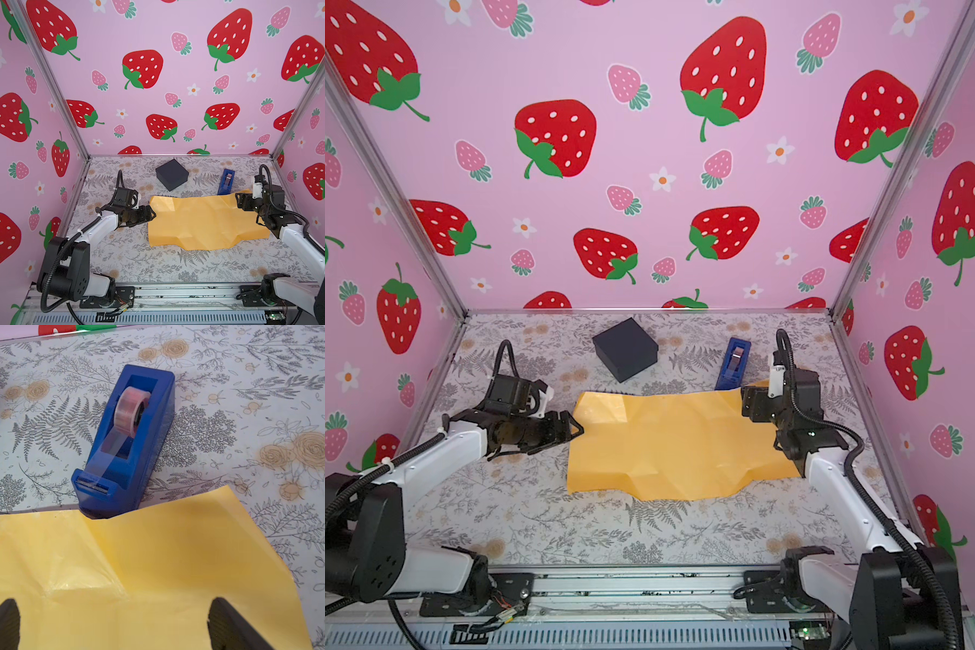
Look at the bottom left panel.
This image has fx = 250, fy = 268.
Query: Between the blue tape dispenser at x=124, y=445 and the point at x=146, y=609, how far is it? In cm, please.
Result: about 14.4 centimetres
Query: Between the point at x=143, y=447 and the point at x=321, y=565, how far is it? In cm, please.
Result: about 18.4 centimetres
Query: Between the point at x=49, y=433 and the point at x=128, y=601, how far is it? In cm, please.
Result: about 22.1 centimetres
Query: Between the point at x=179, y=357 and the point at x=199, y=406, how far is it? In cm, please.
Result: about 9.1 centimetres
Query: From where this photo was taken, how far away is the blue tape dispenser at x=124, y=445? In cm, please.
Result: about 24.6 centimetres
Query: If I'm looking through this camera, how far away is the point at x=179, y=357? In cm, please.
Result: about 36.9 centimetres
